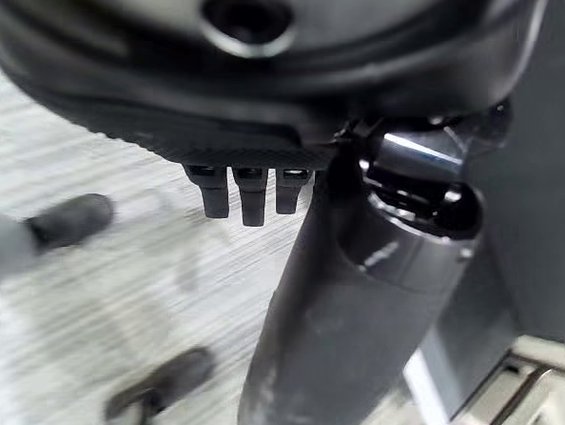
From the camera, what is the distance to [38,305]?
1.654 feet

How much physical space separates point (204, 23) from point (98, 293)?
0.616 metres

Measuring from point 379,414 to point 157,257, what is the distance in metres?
0.704

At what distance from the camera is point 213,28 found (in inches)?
1.92

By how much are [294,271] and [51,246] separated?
50.8 cm

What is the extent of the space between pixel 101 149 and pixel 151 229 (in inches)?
6.92

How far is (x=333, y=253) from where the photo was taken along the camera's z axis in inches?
2.60

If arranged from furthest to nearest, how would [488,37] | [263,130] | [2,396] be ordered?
[2,396]
[263,130]
[488,37]

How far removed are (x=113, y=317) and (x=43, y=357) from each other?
4.93 inches

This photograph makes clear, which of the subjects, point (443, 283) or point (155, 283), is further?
point (155, 283)

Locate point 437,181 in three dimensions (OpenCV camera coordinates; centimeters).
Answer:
(3.5, -0.7, 6.4)

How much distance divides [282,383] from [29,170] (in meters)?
0.637

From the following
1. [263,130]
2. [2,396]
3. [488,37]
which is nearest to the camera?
[488,37]

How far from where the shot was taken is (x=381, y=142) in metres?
0.062

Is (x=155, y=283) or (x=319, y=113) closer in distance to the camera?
(x=319, y=113)

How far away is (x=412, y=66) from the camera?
5.0 centimetres

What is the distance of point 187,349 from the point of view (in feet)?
1.903

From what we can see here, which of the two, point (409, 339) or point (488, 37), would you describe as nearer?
point (488, 37)

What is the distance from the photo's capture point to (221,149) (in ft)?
0.260

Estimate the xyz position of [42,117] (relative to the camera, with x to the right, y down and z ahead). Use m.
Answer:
(-0.435, -0.171, 0.527)

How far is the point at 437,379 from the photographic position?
2.002 feet

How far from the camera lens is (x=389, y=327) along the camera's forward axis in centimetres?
6.7

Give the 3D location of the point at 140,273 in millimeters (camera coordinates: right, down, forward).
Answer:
(-278, 120, 560)
